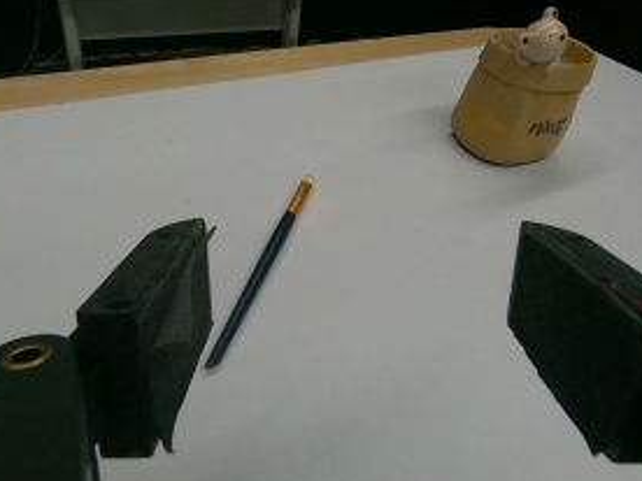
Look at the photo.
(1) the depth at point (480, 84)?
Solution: 35.6 centimeters
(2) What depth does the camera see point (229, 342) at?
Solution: 22.2 centimeters
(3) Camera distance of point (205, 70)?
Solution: 47.6 centimeters
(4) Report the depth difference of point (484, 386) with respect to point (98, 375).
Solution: 15.5 centimeters
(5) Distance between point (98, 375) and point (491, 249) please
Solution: 26.4 centimeters
